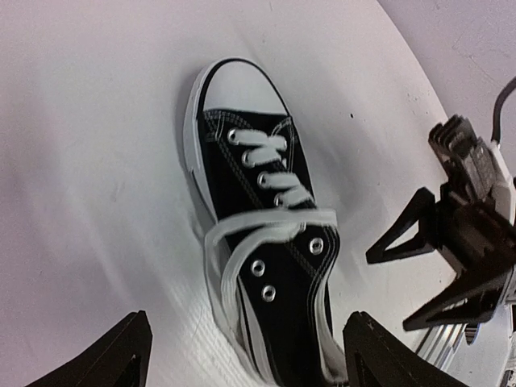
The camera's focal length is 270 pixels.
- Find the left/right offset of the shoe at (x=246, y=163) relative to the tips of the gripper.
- left by 0.4 cm
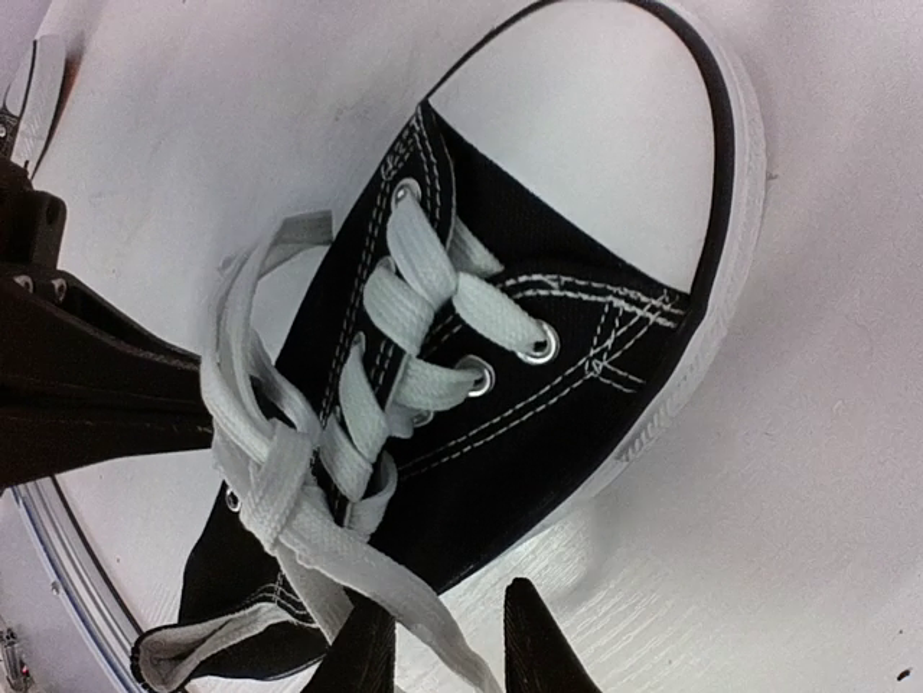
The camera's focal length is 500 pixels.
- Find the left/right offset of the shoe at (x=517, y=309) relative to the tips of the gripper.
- right by 1.0 cm
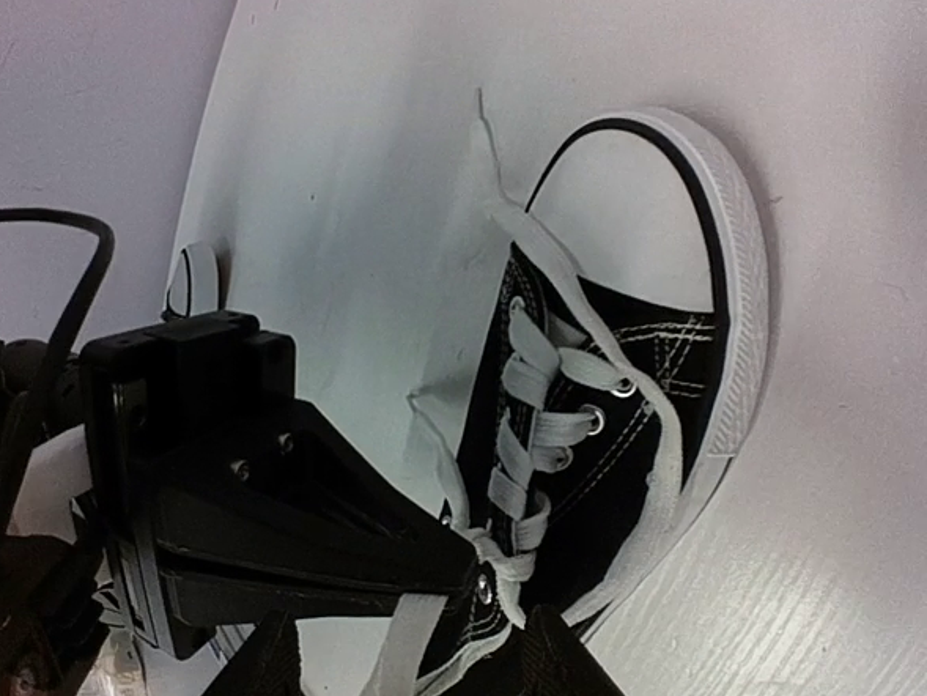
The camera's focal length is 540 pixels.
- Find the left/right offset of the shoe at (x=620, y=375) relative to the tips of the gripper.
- right by 5.3 cm
